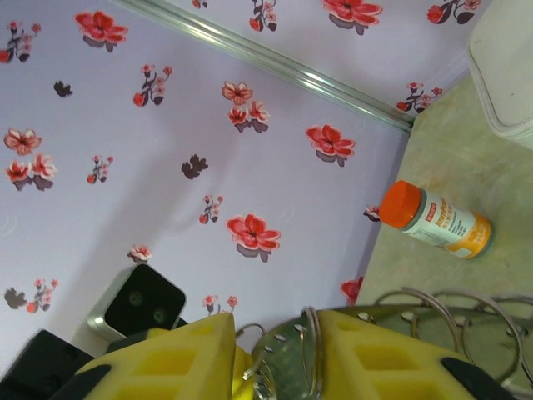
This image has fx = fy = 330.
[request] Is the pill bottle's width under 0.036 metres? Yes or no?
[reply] No.
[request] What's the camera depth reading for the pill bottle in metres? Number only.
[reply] 0.336
